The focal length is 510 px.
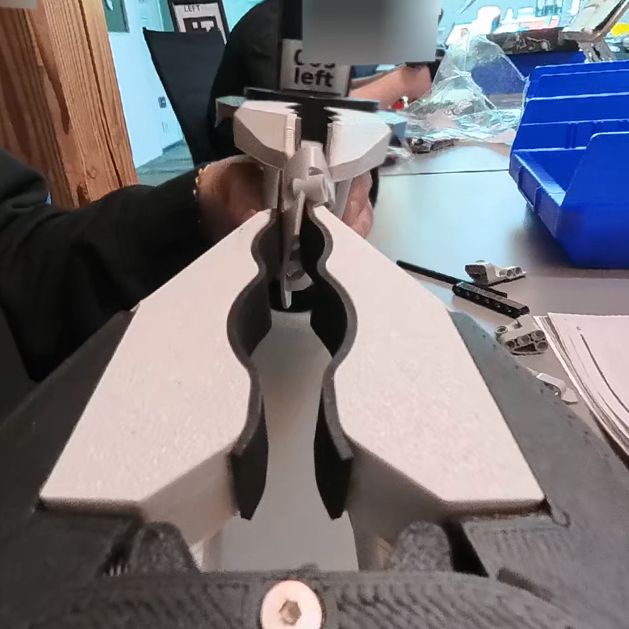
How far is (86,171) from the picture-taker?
0.722 metres

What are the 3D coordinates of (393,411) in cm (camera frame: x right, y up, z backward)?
(1.1, -1.4, -7.8)

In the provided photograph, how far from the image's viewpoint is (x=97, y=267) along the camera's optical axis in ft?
1.087

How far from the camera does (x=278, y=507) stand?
0.220m

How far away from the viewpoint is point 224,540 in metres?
0.208

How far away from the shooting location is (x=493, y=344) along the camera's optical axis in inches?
3.55

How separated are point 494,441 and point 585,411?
0.216 metres

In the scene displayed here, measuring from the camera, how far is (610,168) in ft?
1.143

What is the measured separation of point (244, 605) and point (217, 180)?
0.882ft

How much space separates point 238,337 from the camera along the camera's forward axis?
10.0 centimetres

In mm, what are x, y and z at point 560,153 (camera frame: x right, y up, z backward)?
(252, 168, -525)

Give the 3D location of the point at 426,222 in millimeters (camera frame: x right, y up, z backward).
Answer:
(112, 96, -518)

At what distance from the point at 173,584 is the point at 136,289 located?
11.85 inches

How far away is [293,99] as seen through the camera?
9.70 inches

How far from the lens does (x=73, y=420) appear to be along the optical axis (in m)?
0.074
